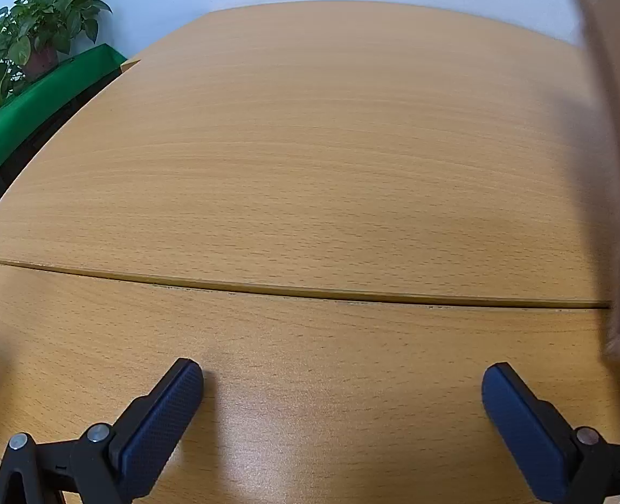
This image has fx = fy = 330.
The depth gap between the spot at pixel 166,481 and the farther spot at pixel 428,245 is 0.053m.
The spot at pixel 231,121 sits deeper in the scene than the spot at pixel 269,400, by 0.116m.
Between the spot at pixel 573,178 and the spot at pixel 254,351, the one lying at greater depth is the spot at pixel 573,178.
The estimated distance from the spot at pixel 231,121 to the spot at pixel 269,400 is 0.190m.
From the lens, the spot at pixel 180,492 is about 0.086m away.
